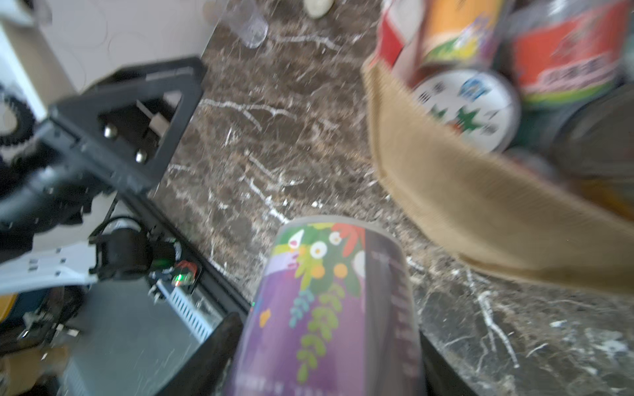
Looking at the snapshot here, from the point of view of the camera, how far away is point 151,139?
16.8 cm

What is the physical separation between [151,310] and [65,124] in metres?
0.540

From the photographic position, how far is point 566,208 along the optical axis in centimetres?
10.4

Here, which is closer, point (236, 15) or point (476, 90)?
point (476, 90)

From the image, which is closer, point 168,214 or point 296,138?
point 296,138

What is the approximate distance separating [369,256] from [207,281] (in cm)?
49.8

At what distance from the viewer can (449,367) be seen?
0.213ft

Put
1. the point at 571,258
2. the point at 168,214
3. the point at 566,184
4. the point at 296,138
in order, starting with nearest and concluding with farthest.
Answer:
1. the point at 571,258
2. the point at 566,184
3. the point at 296,138
4. the point at 168,214

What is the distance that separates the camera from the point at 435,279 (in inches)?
12.65

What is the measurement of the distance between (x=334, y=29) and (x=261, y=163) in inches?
11.80

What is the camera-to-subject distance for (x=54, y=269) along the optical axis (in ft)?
1.119

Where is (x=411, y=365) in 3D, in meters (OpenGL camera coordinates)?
(0.026, -0.043, -0.061)

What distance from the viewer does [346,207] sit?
1.270 feet

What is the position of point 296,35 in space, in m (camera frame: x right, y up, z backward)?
(-0.042, 0.335, -0.493)

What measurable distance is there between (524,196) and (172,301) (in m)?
0.619

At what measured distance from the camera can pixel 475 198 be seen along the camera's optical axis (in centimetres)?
14.8

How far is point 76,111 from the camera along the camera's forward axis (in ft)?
0.428

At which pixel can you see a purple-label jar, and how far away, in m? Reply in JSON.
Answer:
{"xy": [329, 301], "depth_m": 0.062}
